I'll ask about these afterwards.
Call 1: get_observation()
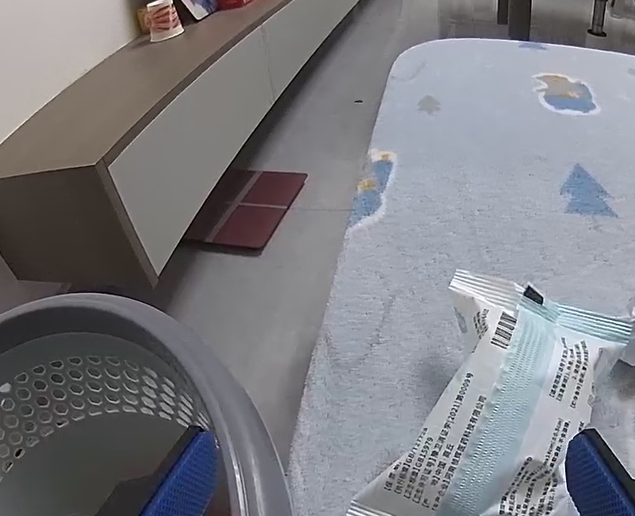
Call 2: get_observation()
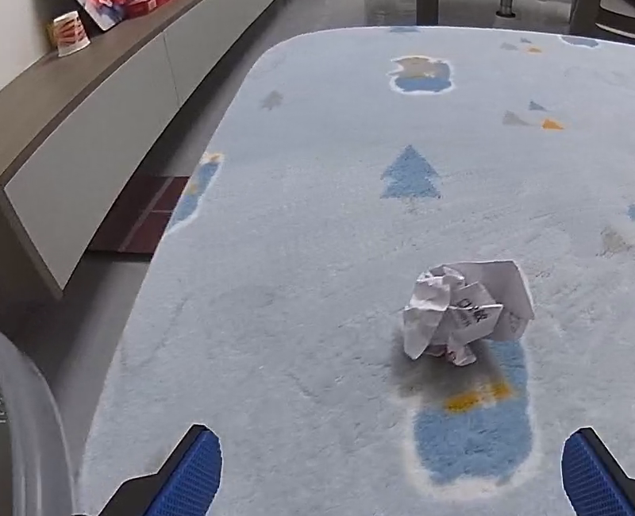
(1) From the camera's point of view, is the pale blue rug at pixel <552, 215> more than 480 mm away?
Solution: No
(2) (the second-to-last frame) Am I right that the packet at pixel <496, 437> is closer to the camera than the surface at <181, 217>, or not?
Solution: Yes
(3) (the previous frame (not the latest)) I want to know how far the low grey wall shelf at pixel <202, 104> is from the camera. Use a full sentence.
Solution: Judging by eye, the low grey wall shelf at pixel <202, 104> is 732 mm from the camera.
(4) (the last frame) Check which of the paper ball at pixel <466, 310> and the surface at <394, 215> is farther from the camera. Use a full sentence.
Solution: For the paper ball at pixel <466, 310> versus the surface at <394, 215>, the deeper object is the surface at <394, 215>.
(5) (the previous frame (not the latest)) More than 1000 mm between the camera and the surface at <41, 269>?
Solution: No
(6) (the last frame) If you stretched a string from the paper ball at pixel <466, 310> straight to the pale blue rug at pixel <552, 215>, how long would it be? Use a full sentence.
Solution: The direct distance between the paper ball at pixel <466, 310> and the pale blue rug at pixel <552, 215> works out to 113 mm.
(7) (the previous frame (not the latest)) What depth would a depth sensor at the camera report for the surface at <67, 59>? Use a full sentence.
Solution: The distance between the lens and the surface at <67, 59> is 793 mm.
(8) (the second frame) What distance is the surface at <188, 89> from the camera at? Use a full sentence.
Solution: The surface at <188, 89> sits 1038 mm from the camera.
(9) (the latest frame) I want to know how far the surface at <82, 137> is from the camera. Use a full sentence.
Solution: The photo places the surface at <82, 137> at a depth of 666 mm.
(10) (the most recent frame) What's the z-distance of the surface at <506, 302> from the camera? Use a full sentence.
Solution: Measured from the camera, the surface at <506, 302> is 168 mm away.
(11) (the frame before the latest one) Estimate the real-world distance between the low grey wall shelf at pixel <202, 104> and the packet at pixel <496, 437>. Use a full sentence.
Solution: The distance of the low grey wall shelf at pixel <202, 104> from the packet at pixel <496, 437> is about 710 mm.
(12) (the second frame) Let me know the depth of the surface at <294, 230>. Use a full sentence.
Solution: Measured from the camera, the surface at <294, 230> is 256 mm away.
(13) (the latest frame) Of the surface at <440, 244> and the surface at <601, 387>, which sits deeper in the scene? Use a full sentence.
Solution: Between the surface at <601, 387> and the surface at <440, 244>, the one that lies farther from the camera is the surface at <440, 244>.
